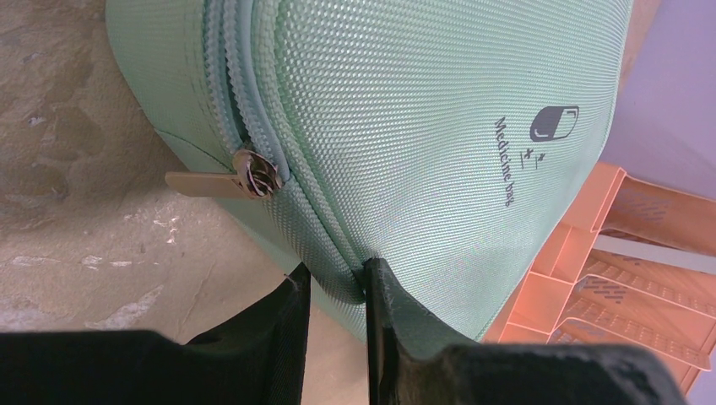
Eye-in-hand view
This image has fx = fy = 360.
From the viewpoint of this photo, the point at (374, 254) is 0.130 meters away.
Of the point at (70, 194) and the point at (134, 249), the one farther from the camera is the point at (134, 249).
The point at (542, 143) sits 0.177 meters from the camera.
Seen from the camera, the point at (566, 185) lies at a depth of 0.223 meters.
